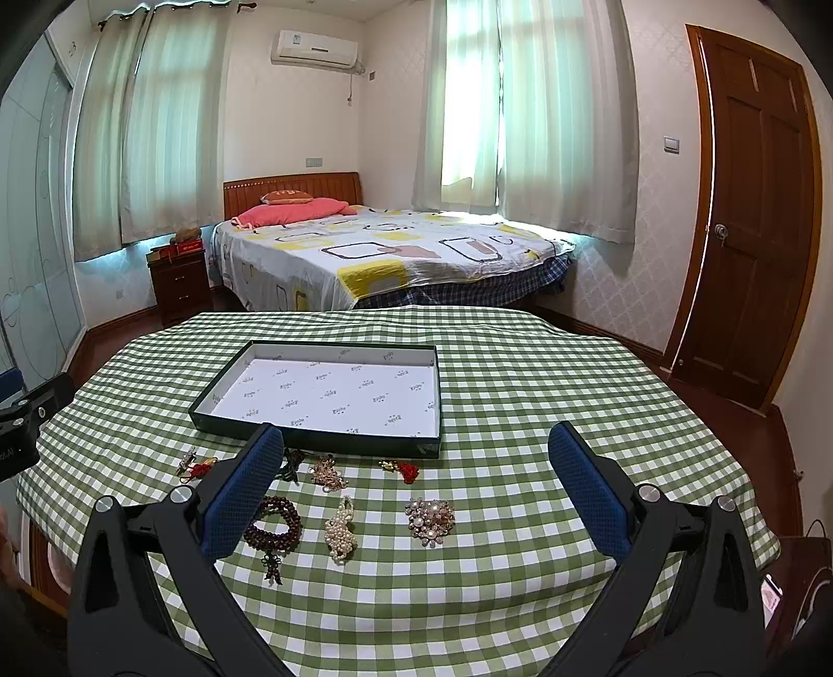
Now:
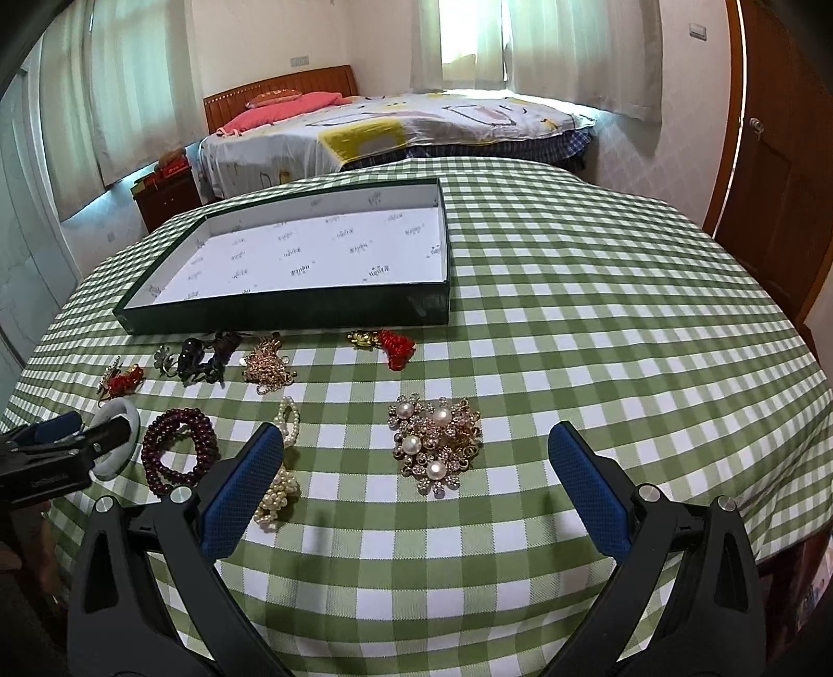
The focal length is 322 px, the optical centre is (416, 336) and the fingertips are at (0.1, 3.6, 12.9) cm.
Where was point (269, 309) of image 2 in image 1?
[324, 440]
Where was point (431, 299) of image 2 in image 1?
[429, 445]
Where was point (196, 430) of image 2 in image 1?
[283, 510]
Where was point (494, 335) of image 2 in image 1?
[465, 465]
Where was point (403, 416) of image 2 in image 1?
[413, 508]
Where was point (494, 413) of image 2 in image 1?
[462, 508]
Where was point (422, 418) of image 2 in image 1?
[424, 509]
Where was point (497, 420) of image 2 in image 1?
[464, 511]
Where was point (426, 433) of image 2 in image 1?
[426, 517]
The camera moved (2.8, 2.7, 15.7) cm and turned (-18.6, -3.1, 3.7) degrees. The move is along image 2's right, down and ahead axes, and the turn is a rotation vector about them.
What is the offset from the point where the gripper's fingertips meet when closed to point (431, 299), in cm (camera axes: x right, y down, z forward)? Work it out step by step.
In image 1: (429, 445)
Lens distortion: too large to triangulate
Estimated depth: about 20.4 cm
Right of the camera = (x - centre x) * depth / focal length = (431 - 416) * 20.4 / 322 = 1.0 cm
Down from the camera = (y - centre y) * depth / focal length = (299 - 336) * 20.4 / 322 = -2.3 cm
Offset = (right, down, depth) - fingertips = (1.0, -2.3, 20.4) - (0.1, 3.6, 12.9) = (0.9, -5.9, 7.5) cm
If I closed now, would that point be between the fingertips? no
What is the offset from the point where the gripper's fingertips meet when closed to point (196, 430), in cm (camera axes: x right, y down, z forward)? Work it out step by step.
In image 1: (283, 510)
Lens distortion: too large to triangulate
Estimated depth: about 15.4 cm
Right of the camera: about -13.2 cm
Down from the camera: about 5.7 cm
Offset = (right, down, depth) - fingertips = (-13.2, 5.7, 15.4) - (0.1, 3.6, 12.9) = (-13.3, 2.1, 2.5) cm
If I closed now, would that point be between the fingertips? no
